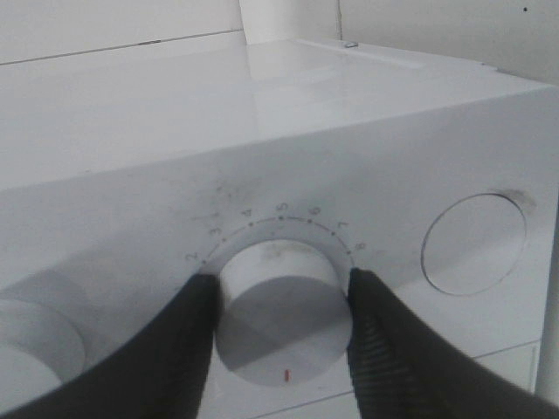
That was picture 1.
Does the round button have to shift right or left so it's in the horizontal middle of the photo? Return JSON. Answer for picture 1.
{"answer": "left"}
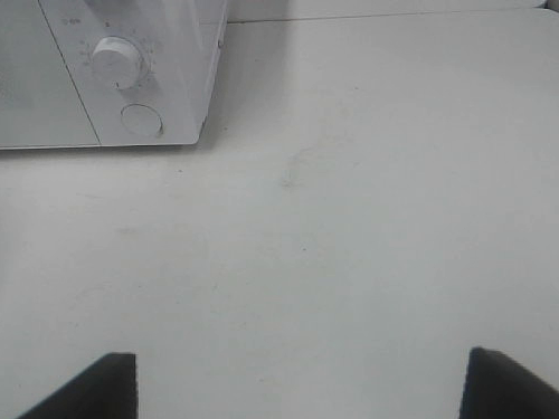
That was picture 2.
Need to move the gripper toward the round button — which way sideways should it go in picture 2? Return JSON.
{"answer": "left"}
